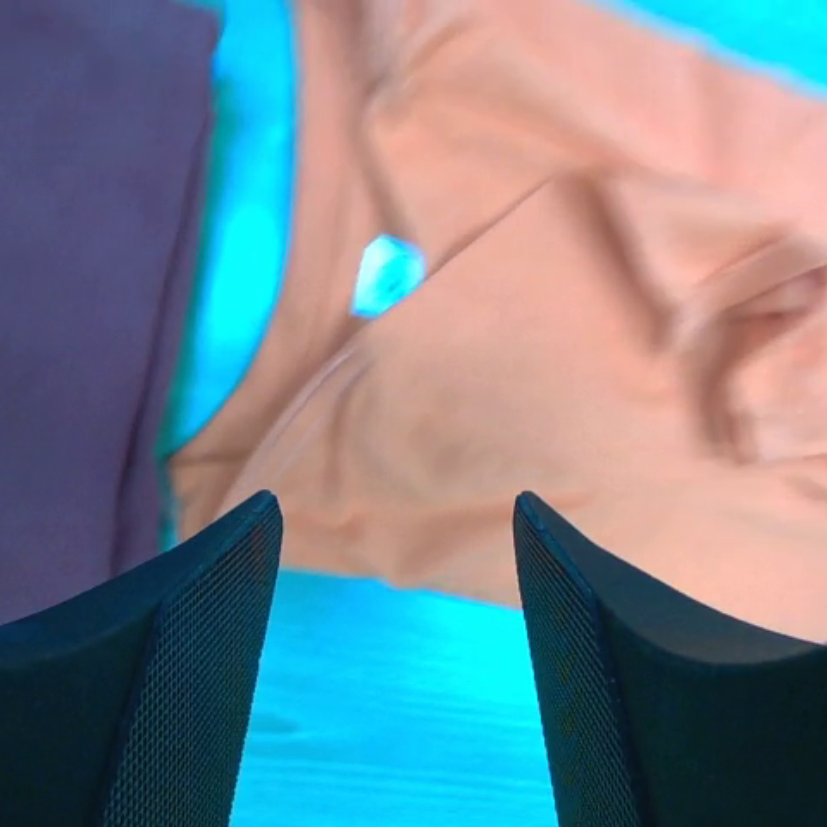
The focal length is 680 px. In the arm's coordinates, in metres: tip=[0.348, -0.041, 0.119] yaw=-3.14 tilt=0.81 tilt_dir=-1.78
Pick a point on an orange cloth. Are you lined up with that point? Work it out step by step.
Orange cloth: pixel (686, 319)
Going straight down, the gripper lands at: (344, 451)
Offset right in the picture ≈ 0.130 m
Offset up in the picture ≈ 0.049 m
Picture right, in the arm's axes = (cos(yaw), sin(yaw)) = (cos(-3.14), sin(-3.14)) = (-1.000, -0.002)
Picture up, in the arm's axes = (-sin(yaw), cos(yaw)) = (0.002, -1.000)
Move = offset right · picture right + offset up · picture up = 0.130 · (-1.000, -0.002) + 0.049 · (0.002, -1.000) = (-0.130, -0.049) m
Goal = tip + move = (0.348, -0.041) + (-0.130, -0.049) = (0.218, -0.090) m
Length of the move = √((-0.130)² + (-0.049)²) = 0.139 m
Lined up (within 0.02 m)? 0.139 ≥ 0.02, so no
